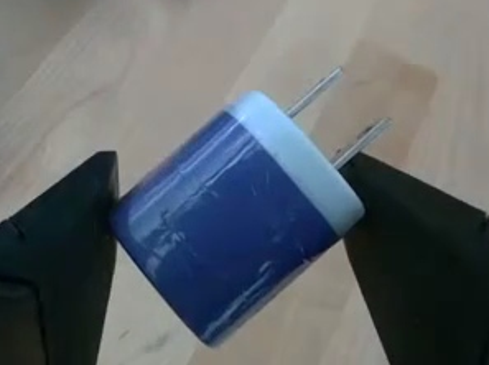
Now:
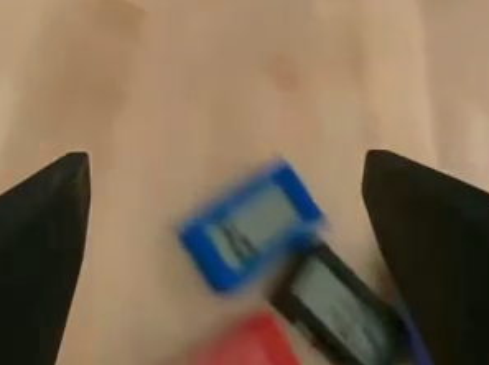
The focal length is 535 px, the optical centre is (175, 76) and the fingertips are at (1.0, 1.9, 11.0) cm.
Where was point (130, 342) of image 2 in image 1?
out of view
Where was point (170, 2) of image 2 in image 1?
[468, 78]
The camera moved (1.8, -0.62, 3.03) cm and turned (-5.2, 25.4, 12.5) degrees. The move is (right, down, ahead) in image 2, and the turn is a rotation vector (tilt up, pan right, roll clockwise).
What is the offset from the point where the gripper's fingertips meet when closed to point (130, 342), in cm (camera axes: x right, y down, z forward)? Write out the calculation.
In image 1: out of view, so can't triangulate
Estimated depth ≈ 21.1 cm
Right of the camera = (x − centre x) × depth ÷ focal length = (130 − 175) × 21.1 ÷ 535 = -1.8 cm
Down from the camera = (y − centre y) × depth ÷ focal length = (342 − 76) × 21.1 ÷ 535 = 10.5 cm
From the fingertips = (right, down, depth) − fingertips = (-1.8, 10.5, 21.1) − (1.0, 1.9, 11.0) = (-2.8, 8.6, 10.1) cm
Between the fingers? no
